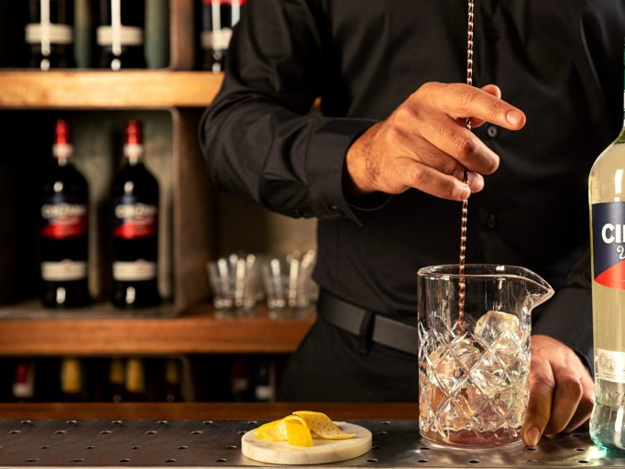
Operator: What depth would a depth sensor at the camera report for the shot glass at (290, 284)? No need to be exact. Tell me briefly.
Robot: Maybe 2.3m.
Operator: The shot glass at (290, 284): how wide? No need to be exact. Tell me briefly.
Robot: Around 0.1m, I'd say.
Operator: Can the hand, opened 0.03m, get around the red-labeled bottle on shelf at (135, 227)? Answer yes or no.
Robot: no
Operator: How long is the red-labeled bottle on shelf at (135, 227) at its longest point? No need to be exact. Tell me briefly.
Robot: Best guess, 0.3m.
